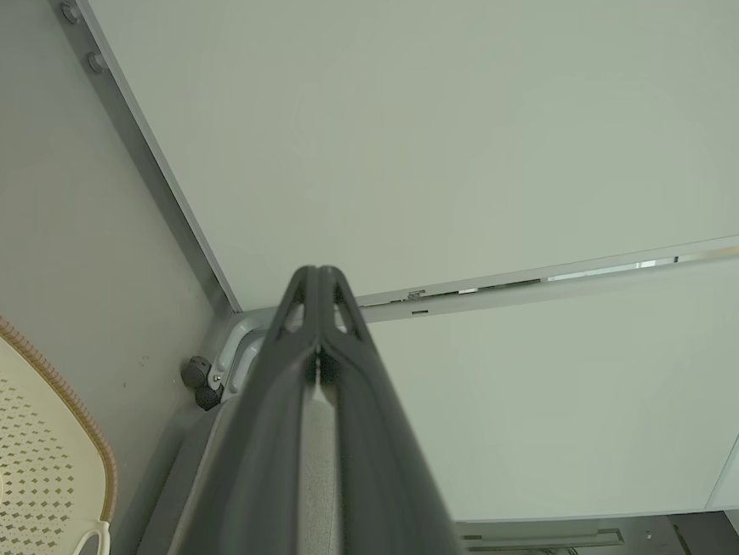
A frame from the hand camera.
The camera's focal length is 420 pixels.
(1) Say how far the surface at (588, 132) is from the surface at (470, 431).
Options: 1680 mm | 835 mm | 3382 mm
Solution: 835 mm
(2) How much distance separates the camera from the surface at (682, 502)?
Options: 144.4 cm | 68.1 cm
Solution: 144.4 cm
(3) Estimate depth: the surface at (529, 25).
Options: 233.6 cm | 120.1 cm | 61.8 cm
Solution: 61.8 cm
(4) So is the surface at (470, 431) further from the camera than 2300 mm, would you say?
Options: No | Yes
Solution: No
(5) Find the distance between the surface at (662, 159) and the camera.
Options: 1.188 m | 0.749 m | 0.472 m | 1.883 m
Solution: 0.749 m
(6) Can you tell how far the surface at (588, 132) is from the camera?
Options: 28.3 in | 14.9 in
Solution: 28.3 in
